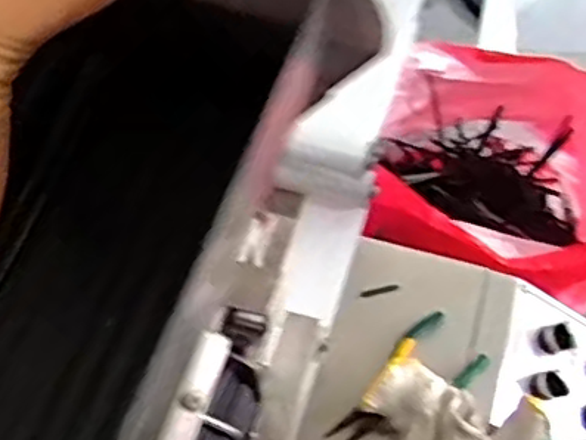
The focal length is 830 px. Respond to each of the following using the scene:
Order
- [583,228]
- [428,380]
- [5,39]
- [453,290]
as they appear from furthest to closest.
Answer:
[583,228]
[453,290]
[428,380]
[5,39]

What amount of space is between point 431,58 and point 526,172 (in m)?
0.228

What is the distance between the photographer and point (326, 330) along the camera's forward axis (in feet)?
2.351

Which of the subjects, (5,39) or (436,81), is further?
(436,81)

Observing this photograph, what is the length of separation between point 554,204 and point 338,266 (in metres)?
0.378

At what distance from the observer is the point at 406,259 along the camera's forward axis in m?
0.802

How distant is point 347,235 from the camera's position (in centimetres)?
76.7

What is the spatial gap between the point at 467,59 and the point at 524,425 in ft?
1.382

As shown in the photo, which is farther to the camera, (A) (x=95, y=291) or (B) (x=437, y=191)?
(B) (x=437, y=191)

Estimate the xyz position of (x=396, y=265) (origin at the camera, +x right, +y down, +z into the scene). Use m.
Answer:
(0.100, 0.043, 0.796)

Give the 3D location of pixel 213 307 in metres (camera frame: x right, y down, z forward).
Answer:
(-0.059, 0.065, 0.615)

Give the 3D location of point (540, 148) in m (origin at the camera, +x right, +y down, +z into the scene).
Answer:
(0.307, -0.088, 1.024)

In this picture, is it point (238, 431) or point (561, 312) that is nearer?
point (238, 431)

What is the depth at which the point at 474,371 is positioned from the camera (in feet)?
2.427

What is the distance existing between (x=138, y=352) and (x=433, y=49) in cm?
67.6

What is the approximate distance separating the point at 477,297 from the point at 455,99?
286 millimetres

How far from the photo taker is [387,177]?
803 millimetres

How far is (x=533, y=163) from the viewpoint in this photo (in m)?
1.027

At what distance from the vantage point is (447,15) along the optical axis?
157.8 centimetres

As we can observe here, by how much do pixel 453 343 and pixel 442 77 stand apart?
0.318 m

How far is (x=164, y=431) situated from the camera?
500 millimetres

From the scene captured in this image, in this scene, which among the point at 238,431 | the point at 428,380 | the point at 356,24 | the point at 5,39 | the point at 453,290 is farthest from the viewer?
the point at 453,290

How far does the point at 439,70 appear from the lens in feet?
3.040
